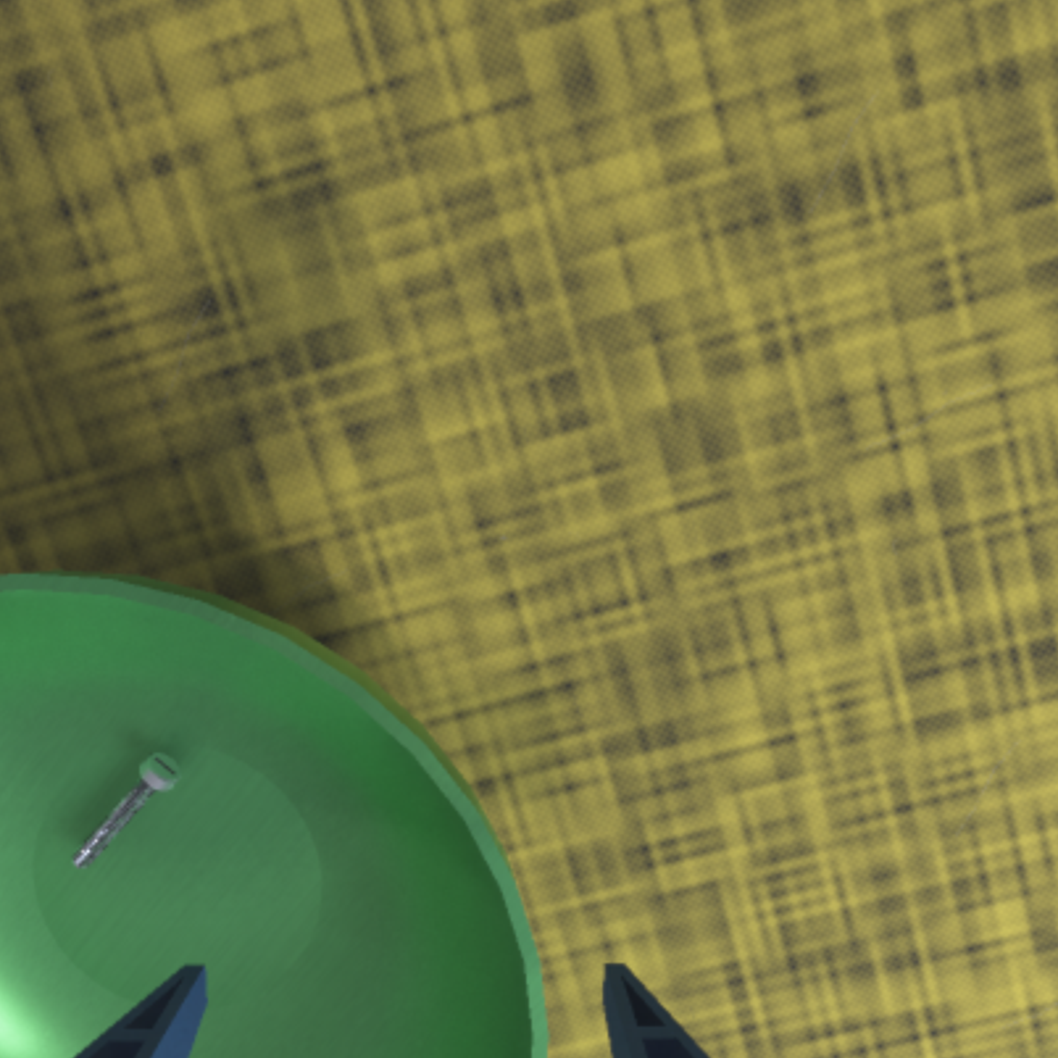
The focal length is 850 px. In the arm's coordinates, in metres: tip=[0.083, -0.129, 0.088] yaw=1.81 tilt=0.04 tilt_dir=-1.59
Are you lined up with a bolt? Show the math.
Bolt: at (132, 801)
Spot straight below the gripper: (435, 810)
Gap right in the image ≈ -0.074 m
Gap up in the image ≈ -0.006 m
Image right, in the arm's axes = (cos(yaw), sin(yaw)) = (cos(1.81), sin(1.81)) = (-0.237, 0.972)
Image up, in the arm's axes = (-sin(yaw), cos(yaw)) = (-0.972, -0.237)
Move = gap right × image right + gap up × image up = -0.074 × (-0.237, 0.972) + (-0.006) × (-0.972, -0.237) = (0.023, -0.071) m
New position = tip + move = (0.083, -0.129) + (0.023, -0.071) = (0.106, -0.200) m
Distance to move = √(0.023² + (-0.071)²) = 0.075 m
Lined up (within 0.02 m)? 0.075 ≥ 0.02, so no
